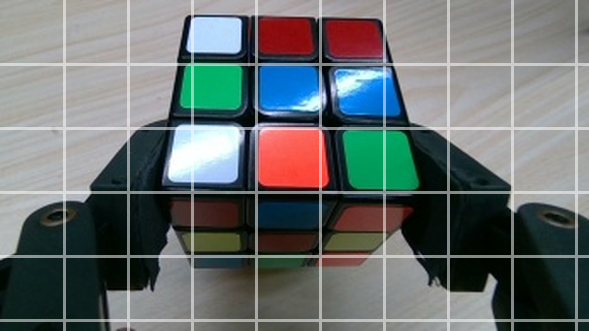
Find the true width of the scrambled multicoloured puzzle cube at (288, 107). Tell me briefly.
0.052 m or so.

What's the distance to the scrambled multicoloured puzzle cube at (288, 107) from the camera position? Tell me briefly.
I'd estimate 0.082 m.

